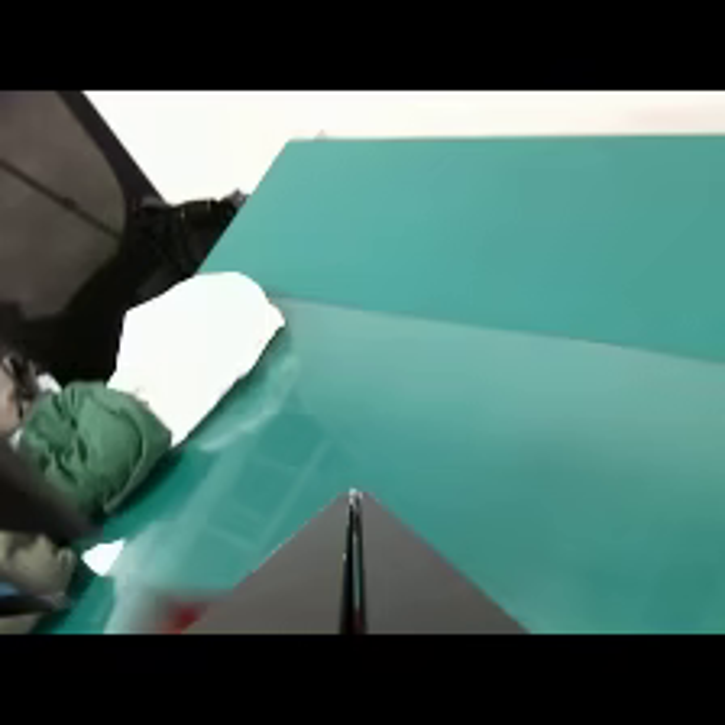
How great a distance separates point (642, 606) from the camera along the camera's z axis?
23.08 inches

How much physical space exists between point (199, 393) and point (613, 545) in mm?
525

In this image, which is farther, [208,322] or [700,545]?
[208,322]

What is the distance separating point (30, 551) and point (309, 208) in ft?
2.012

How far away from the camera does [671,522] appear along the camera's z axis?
0.615m

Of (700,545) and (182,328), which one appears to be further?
(182,328)

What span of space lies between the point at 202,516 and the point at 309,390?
194 millimetres

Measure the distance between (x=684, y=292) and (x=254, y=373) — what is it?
49.8 cm

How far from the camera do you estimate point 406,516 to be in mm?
730

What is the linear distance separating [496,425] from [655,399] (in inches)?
5.78

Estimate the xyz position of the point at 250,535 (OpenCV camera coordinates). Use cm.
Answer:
(-6.9, 14.3, 80.1)

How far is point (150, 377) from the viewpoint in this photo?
3.208 ft

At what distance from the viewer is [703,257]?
0.758 meters

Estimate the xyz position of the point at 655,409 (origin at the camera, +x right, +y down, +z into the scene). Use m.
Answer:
(0.313, 0.006, 0.683)

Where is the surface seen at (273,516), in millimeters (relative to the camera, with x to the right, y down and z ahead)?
(-44, 123, 804)

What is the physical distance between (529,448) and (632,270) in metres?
0.236

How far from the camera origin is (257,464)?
858 millimetres

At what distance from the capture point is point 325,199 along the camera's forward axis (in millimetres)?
1102

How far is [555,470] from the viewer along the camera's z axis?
0.689 metres

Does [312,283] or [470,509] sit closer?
[470,509]

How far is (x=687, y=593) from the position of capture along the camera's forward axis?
578 millimetres
